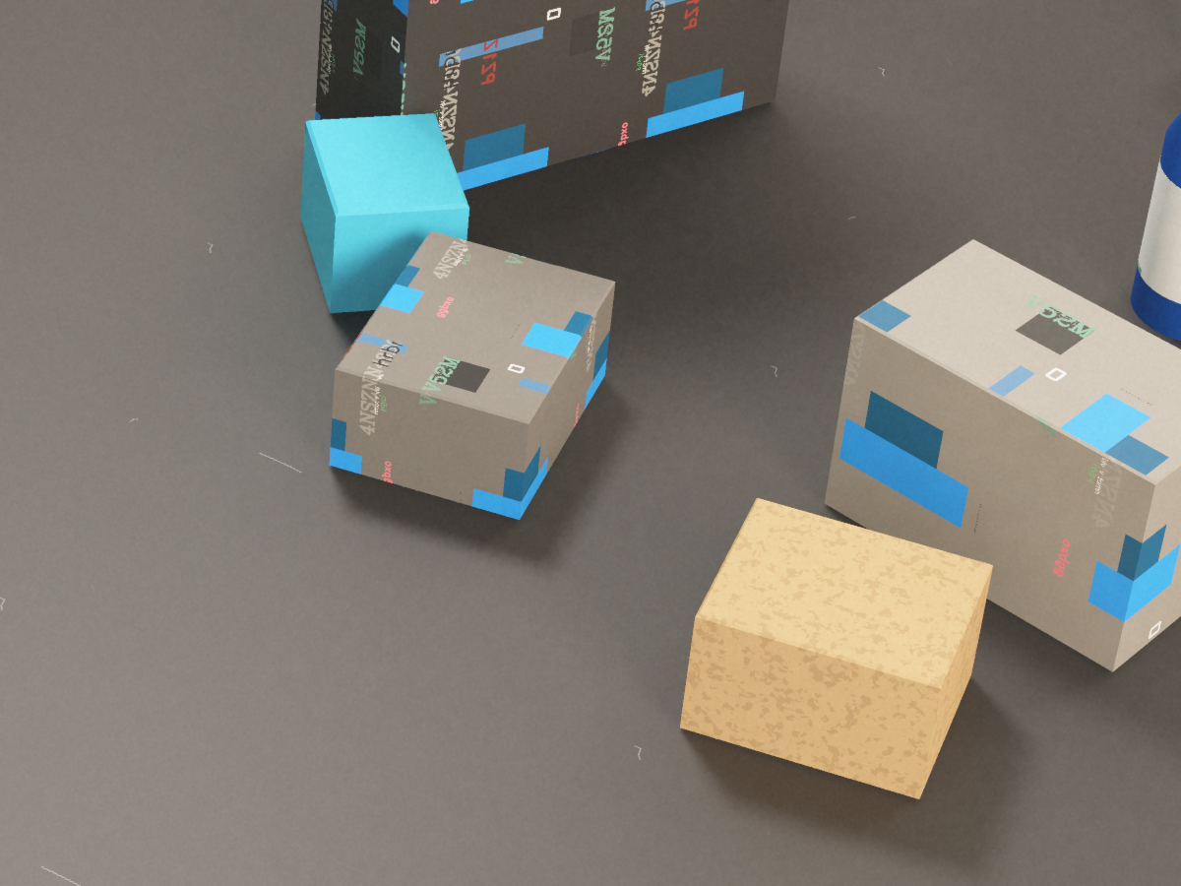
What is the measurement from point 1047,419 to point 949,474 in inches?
1.88

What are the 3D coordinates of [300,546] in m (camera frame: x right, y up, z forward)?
(-0.091, -0.033, 1.211)

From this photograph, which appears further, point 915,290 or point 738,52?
point 738,52

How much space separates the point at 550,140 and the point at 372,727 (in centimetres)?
30.9

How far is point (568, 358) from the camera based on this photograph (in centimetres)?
123.5

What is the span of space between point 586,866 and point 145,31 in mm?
461

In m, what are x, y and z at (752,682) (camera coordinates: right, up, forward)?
(0.048, -0.071, 1.139)

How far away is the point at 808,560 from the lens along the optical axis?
1156 mm

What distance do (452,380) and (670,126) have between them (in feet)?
0.755

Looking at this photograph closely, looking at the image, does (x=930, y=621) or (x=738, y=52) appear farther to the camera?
(x=738, y=52)

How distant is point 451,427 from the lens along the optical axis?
47.94 inches

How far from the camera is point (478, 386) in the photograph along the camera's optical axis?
1.218m

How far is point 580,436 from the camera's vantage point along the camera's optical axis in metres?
1.268

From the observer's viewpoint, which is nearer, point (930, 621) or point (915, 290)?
point (930, 621)

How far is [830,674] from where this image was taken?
1.127 m

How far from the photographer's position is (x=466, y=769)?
1.137 meters

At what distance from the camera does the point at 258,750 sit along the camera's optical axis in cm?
113.6

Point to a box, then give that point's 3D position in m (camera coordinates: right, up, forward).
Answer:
(1021, 446), at (0.132, -0.001, 1.181)
